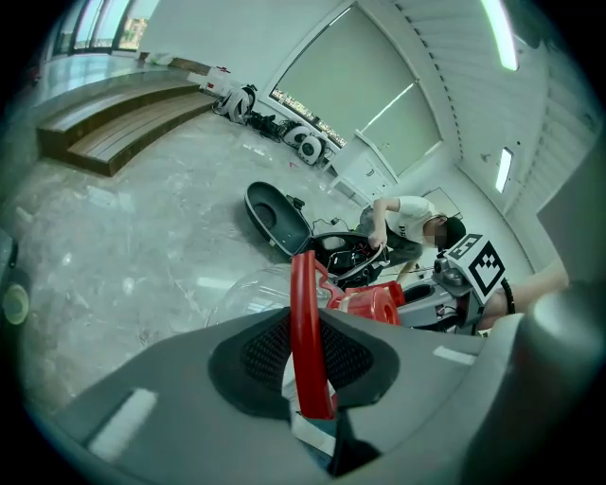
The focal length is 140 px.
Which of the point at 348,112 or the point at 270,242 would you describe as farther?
the point at 348,112

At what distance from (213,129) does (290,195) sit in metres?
0.981

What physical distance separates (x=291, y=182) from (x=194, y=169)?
83.9 cm

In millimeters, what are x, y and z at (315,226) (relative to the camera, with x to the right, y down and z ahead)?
(117, -106, 1183)

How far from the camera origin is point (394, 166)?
10.238 ft

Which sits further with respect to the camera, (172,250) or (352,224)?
(352,224)

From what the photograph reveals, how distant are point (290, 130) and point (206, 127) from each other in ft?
4.111

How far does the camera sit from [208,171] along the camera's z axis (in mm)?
738

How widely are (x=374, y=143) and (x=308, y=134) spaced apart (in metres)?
1.819

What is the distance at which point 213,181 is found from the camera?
0.729 meters

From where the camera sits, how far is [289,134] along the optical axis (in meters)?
1.808

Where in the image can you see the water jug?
(237,293)

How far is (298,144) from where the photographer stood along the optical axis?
75.29 inches

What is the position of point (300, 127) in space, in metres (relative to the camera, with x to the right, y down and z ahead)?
(-0.015, -1.591, 1.721)

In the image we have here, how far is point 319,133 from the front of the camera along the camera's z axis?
232.5 centimetres

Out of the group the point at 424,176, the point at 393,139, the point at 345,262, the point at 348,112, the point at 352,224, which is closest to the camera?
the point at 345,262

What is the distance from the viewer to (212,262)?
1.708 feet

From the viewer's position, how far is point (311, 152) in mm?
1766
